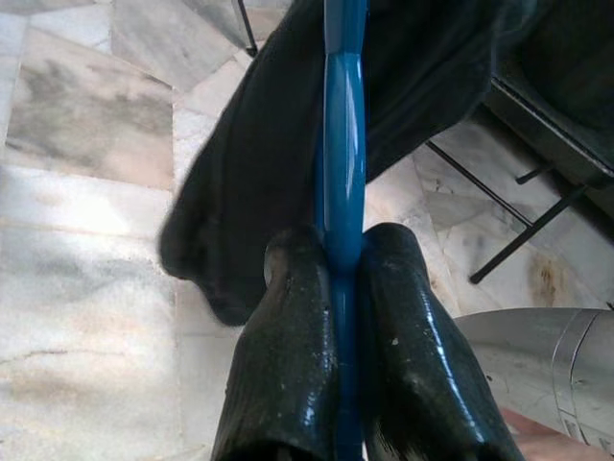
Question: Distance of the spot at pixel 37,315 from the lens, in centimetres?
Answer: I'd say 61.4 centimetres.

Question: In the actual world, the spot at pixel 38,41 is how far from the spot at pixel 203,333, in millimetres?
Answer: ~733 millimetres

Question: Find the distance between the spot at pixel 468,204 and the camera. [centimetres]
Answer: Roughly 102.9 centimetres.

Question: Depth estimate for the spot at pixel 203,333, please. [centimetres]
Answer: Roughly 69.8 centimetres.

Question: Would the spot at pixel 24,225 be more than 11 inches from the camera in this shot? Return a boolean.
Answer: True

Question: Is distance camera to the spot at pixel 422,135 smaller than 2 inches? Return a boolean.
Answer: False

